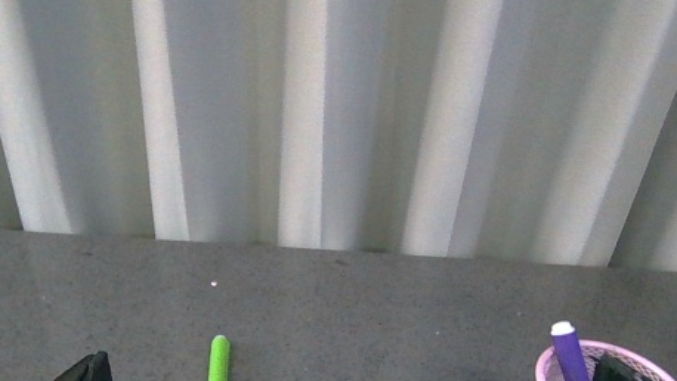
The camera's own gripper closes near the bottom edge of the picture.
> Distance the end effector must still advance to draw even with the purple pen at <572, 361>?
The purple pen at <572, 361> is 21.4 centimetres ahead.
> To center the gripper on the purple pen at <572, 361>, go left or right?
I'm going with right.
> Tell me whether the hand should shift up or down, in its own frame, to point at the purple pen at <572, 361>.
Go down.
